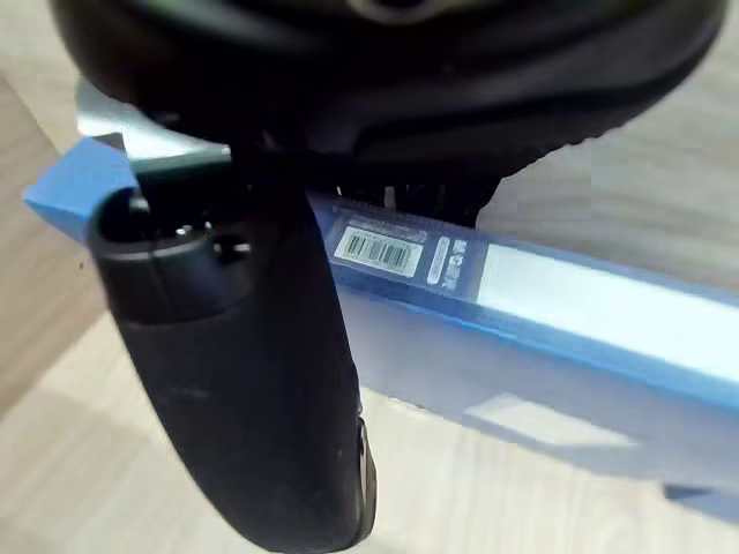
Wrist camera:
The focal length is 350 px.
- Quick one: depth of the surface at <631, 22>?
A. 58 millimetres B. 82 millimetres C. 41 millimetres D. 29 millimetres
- C. 41 millimetres
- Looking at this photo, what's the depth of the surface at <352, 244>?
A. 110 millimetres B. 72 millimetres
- A. 110 millimetres
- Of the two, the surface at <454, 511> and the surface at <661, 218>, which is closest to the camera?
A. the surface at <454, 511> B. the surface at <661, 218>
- B. the surface at <661, 218>
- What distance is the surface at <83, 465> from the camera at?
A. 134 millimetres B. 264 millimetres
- B. 264 millimetres
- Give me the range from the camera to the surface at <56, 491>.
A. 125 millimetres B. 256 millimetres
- B. 256 millimetres
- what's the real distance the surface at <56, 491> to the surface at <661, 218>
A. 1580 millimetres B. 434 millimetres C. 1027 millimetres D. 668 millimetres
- B. 434 millimetres
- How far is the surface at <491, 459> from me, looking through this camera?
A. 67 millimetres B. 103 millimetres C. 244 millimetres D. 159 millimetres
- C. 244 millimetres
